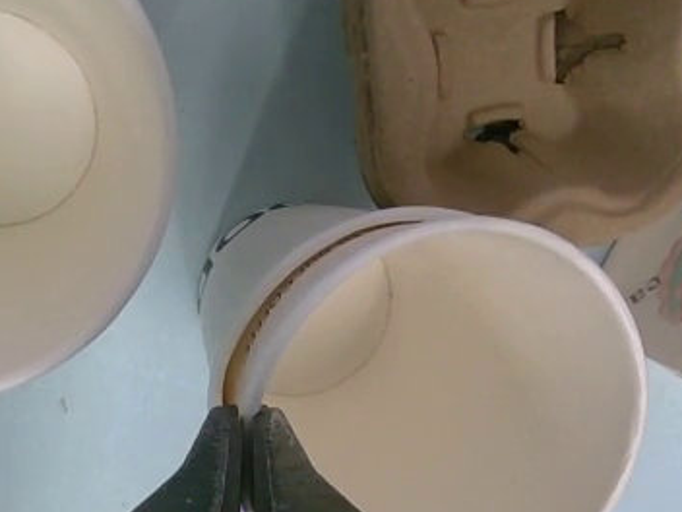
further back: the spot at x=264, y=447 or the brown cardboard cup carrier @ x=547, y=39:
The brown cardboard cup carrier @ x=547, y=39.
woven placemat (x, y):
Not in view.
